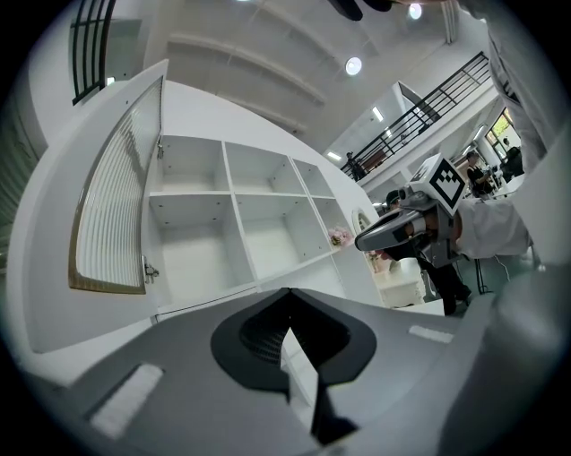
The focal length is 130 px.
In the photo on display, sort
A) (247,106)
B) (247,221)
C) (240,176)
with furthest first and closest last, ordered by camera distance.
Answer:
(247,106) > (240,176) > (247,221)

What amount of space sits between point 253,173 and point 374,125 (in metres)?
6.366

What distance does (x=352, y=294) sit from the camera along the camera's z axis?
849 mm

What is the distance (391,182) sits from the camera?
10.890 feet

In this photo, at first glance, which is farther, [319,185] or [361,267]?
[319,185]

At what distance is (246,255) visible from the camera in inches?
15.49

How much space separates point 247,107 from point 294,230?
466.6 centimetres

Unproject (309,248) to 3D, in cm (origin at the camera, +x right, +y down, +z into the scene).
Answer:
(13.2, 11.3, 72.7)

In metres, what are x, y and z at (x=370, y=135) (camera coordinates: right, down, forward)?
(3.719, -4.050, 4.609)

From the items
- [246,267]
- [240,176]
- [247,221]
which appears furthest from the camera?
[240,176]

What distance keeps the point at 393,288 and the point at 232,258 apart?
4.243ft

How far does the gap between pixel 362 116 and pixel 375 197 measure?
3.073 metres

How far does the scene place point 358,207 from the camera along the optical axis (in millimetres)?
1563

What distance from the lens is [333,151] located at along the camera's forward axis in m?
5.203

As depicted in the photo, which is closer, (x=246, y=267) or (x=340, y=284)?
(x=246, y=267)

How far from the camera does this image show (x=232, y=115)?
3.548 feet

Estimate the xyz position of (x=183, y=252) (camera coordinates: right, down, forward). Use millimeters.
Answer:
(-422, 101, 480)

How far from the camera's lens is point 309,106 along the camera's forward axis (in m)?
3.749

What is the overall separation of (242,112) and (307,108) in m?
4.149

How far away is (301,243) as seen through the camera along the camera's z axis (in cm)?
77.1

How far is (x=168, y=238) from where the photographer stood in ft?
1.505

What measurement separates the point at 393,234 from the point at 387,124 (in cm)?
729.3

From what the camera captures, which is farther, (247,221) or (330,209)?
(330,209)
